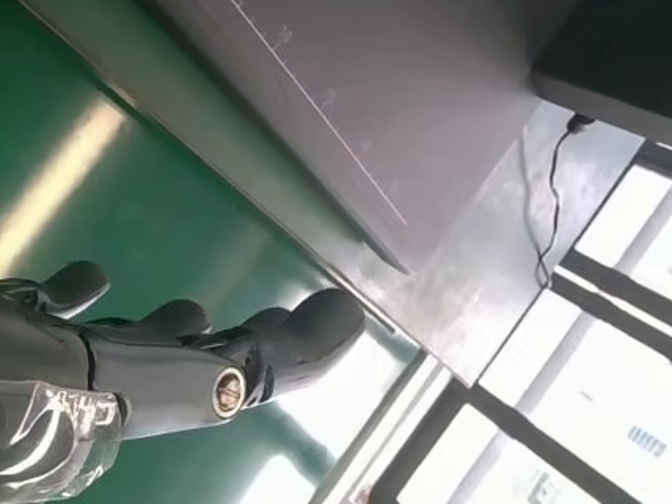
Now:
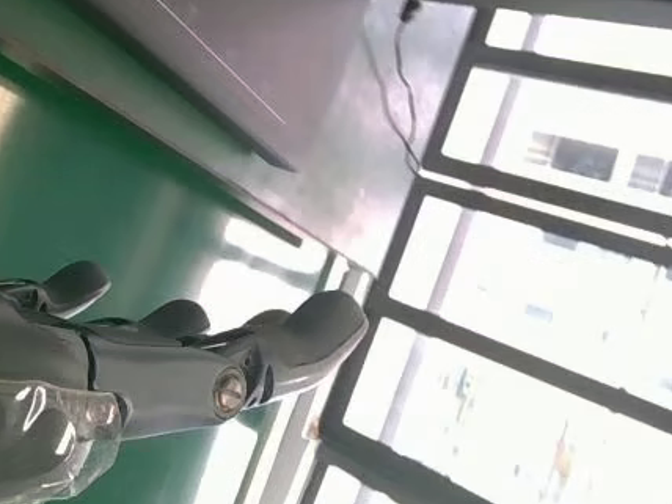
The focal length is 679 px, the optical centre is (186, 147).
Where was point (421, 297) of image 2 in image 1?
[512, 394]
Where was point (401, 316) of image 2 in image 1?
[485, 407]
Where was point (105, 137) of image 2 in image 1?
[207, 203]
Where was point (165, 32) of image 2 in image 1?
[296, 115]
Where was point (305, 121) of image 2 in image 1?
[430, 224]
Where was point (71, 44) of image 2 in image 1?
[192, 106]
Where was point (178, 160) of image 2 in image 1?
[280, 237]
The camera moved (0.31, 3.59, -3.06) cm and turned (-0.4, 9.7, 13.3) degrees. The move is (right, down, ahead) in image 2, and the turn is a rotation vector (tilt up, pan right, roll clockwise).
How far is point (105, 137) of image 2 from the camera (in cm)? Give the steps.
Match in image 1: (207, 203)
Lens distortion: small
Corrected for the turn = (207, 203) rotated by (0.4, -9.7, -13.3) degrees = (104, 206)
Parallax in y = 206 - 137 = 69 px
Pixels from centre = 206 - 147 = 59 px
Depth = (focal length × move down - pixels from centre × move ahead) / parallax = (679 × 3.59 - 59 × (-3.06)) / 69 = (2437.61 - (-180.54)) / 69 = 2618.15 / 69 = 37.9 cm
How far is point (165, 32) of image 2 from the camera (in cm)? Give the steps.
Match in image 1: (296, 115)
Lens distortion: small
Corrected for the turn = (296, 115) rotated by (0.4, -9.7, -13.3) degrees = (170, 100)
Parallax in y = 100 - 32 = 68 px
Pixels from centre = 100 - 147 = -47 px
Depth = (focal length × move down - pixels from centre × move ahead) / parallax = (679 × 3.59 - (-47) × (-3.06)) / 68 = (2437.61 - 143.82) / 68 = 2293.79 / 68 = 33.7 cm
